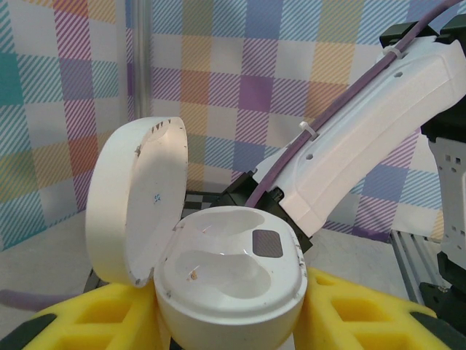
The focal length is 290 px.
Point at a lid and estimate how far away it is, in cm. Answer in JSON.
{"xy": [124, 189], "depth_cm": 5.2}
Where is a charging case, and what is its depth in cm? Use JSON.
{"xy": [226, 266], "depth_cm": 7.1}
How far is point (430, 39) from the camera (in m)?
0.222
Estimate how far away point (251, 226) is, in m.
0.089
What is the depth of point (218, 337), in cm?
5.9
